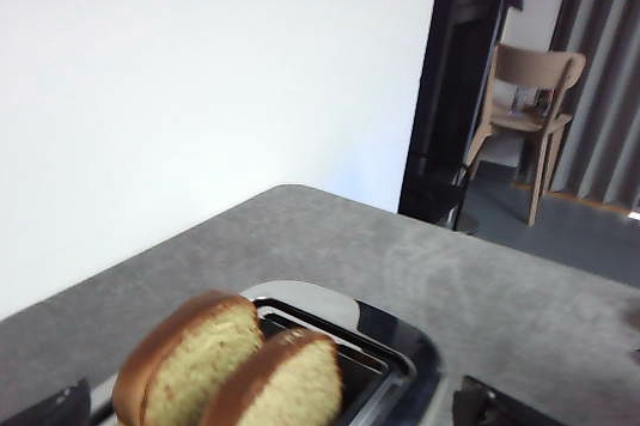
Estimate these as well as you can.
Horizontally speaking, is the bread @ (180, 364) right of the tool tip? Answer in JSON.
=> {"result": false}
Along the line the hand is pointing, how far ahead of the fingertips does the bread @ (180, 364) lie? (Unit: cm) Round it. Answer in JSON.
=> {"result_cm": 13}
